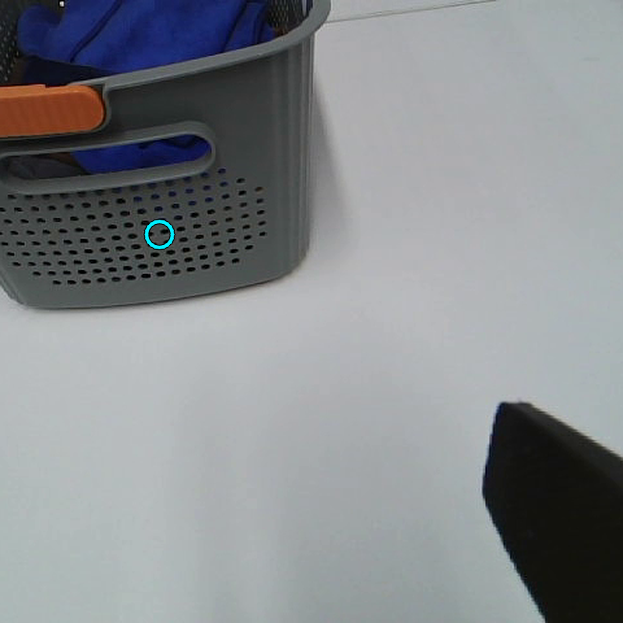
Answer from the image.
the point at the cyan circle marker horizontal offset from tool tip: left: 4.3 centimetres
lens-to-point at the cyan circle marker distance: 40.0 centimetres
